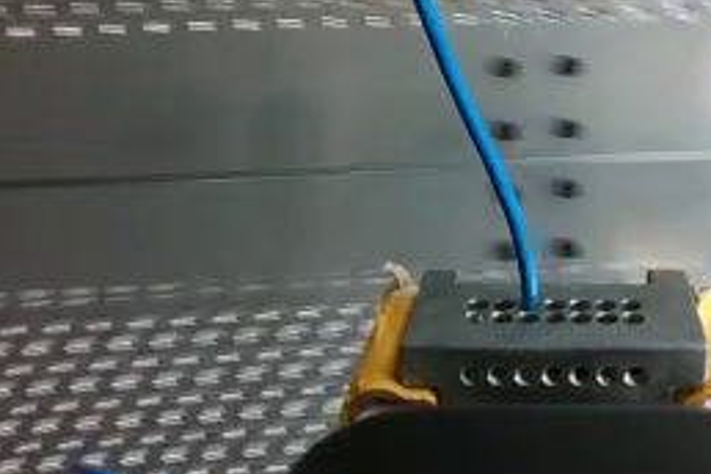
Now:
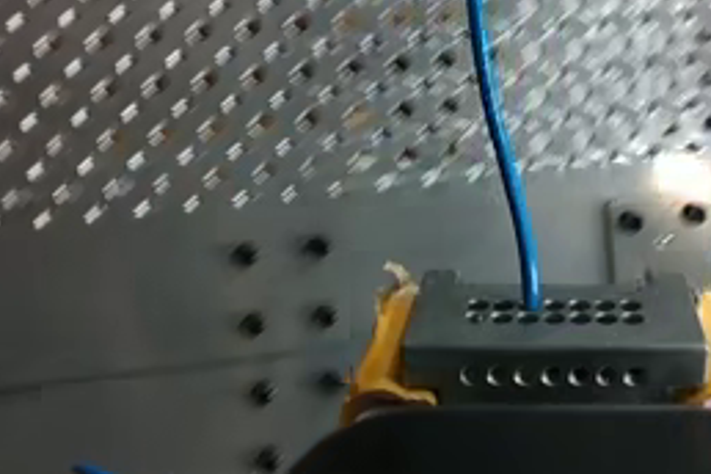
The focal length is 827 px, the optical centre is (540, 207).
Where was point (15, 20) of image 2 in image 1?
out of view
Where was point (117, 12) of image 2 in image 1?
out of view
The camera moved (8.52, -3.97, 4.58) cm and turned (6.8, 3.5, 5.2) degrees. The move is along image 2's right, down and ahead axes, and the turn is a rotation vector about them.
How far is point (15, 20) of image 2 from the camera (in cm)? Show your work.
Same point in image 1: out of view, so can't triangulate
Depth ≈ 33.9 cm
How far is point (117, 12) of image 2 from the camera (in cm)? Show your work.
Same point in image 1: out of view, so can't triangulate
Depth ≈ 34.4 cm
